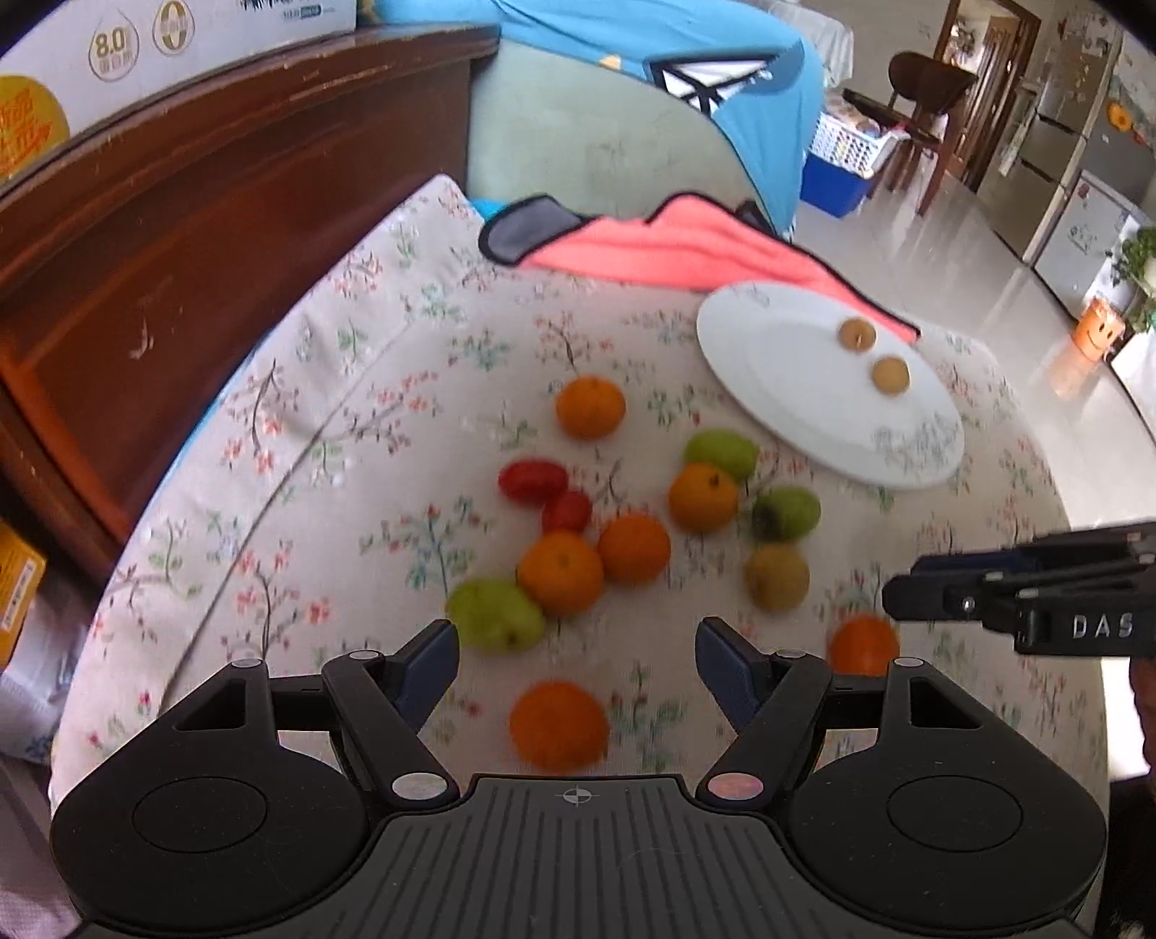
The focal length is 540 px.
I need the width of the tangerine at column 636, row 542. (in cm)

2.9

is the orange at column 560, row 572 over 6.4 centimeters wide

No.

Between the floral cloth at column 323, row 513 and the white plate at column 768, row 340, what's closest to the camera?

floral cloth

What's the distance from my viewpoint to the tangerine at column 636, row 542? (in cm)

21.2

